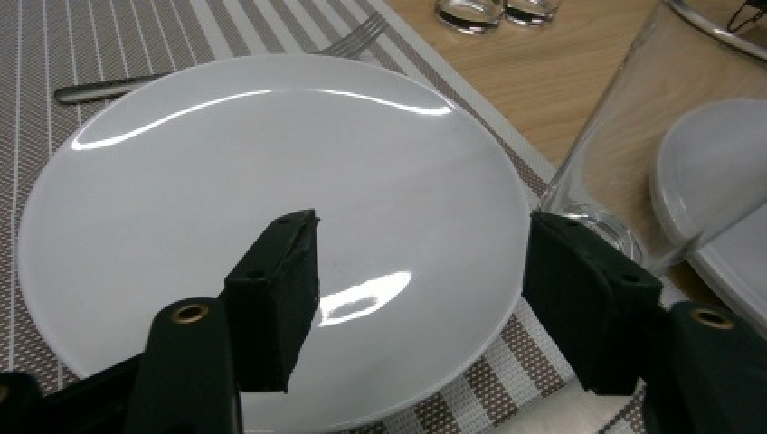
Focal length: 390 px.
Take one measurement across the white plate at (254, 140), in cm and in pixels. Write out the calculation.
Real size: about 19.0 cm
Edge pixels: (49, 164), (511, 311)
Size in pixels = sqrt((511 - 49)^2 + (311 - 164)^2) = 485 px
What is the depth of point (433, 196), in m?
0.192
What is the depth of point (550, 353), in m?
0.154
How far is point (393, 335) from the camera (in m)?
0.142
